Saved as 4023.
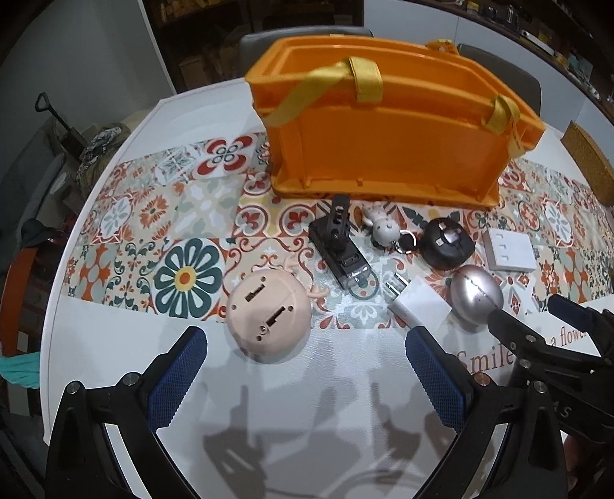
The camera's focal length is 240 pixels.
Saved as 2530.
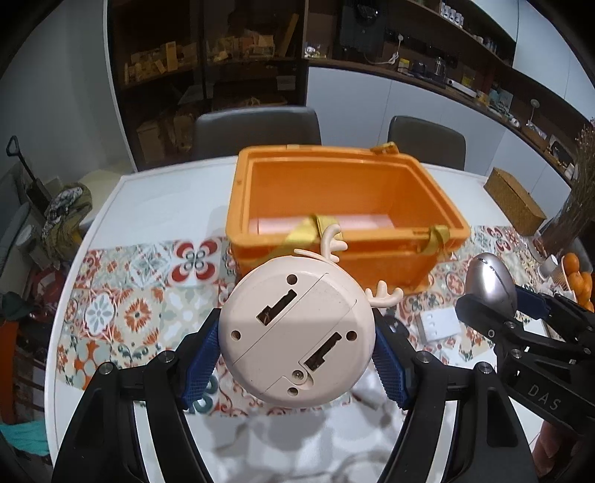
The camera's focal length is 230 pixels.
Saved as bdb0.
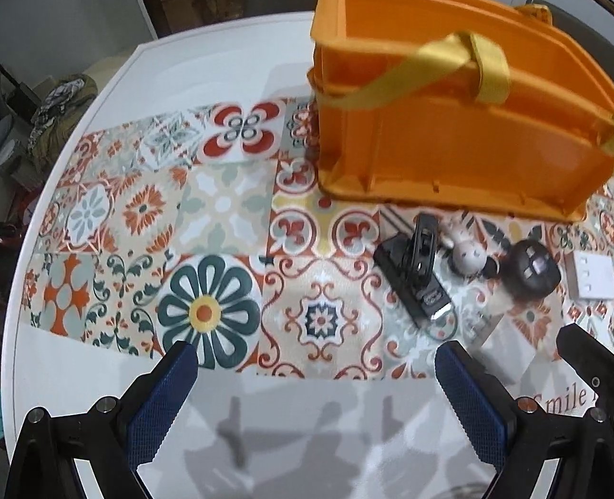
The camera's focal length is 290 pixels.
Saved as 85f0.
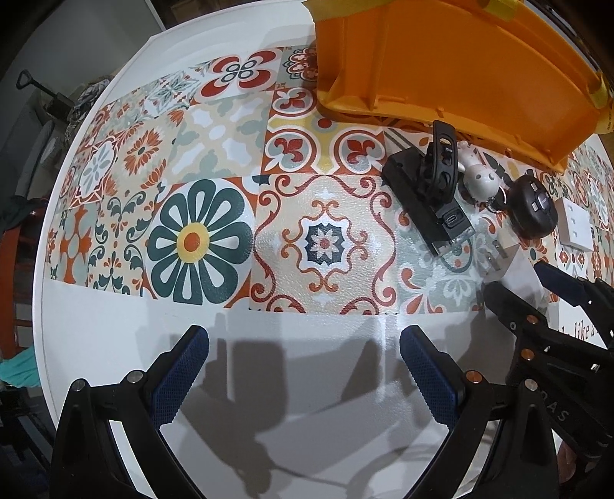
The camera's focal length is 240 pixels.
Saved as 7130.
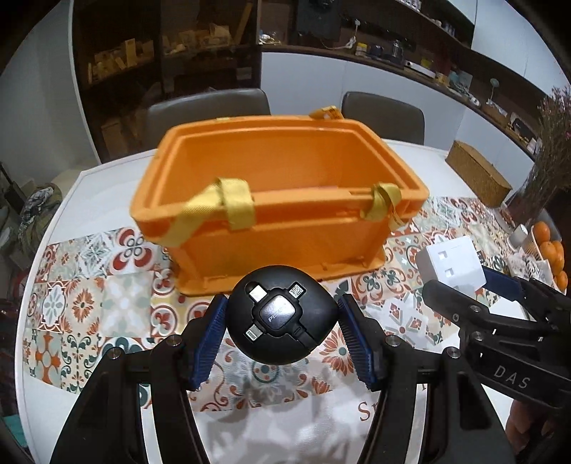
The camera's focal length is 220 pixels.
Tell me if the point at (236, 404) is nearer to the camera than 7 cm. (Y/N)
N.
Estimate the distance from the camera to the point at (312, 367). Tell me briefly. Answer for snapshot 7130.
21.7 cm, roughly.
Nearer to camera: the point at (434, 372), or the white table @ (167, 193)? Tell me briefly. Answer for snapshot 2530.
Going with the point at (434, 372).
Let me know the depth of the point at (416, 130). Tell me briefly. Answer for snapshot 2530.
About 59.2 cm from the camera.
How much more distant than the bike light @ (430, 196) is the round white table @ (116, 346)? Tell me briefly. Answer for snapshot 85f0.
It's 2.9 cm farther away.
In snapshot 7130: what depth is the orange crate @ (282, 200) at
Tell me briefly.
Roughly 16.3 cm from the viewpoint.
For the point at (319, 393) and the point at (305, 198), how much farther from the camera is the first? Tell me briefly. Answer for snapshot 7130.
Approximately 3.1 cm.
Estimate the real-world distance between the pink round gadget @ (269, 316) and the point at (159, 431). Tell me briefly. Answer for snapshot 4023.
It's about 17.9 cm.
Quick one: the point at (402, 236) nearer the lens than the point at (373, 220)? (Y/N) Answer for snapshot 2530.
Y.
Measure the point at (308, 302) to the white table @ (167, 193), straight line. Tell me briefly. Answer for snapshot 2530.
~51.8 cm
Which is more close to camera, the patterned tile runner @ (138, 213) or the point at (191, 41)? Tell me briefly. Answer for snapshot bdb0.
Going with the patterned tile runner @ (138, 213).
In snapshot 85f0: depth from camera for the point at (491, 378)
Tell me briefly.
About 11.7 cm.
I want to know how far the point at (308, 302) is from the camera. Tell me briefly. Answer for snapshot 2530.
8.8 cm or so.
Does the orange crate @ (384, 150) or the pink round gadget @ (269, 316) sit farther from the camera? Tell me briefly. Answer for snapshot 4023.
The orange crate.
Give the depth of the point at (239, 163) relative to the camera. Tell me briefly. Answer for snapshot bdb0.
Its depth is about 27.6 cm.
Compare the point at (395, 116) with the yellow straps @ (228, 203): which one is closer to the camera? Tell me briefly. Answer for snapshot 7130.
The yellow straps @ (228, 203) are in front.
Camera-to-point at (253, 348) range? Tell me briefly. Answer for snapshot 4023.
It's about 17.3 cm away.
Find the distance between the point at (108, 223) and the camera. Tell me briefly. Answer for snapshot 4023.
Roughly 29.5 cm.
